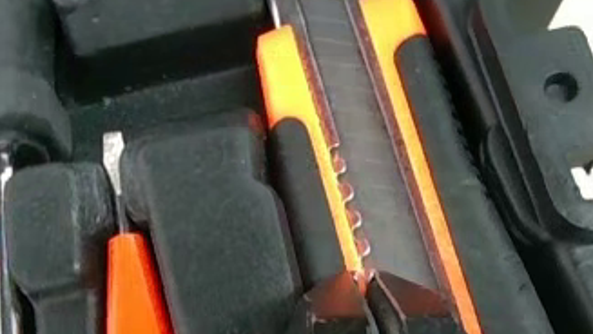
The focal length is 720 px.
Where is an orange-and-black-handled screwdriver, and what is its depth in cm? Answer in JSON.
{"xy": [352, 86], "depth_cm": 11.1}
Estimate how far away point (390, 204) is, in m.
0.105
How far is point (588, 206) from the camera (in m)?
0.096
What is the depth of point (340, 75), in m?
0.112
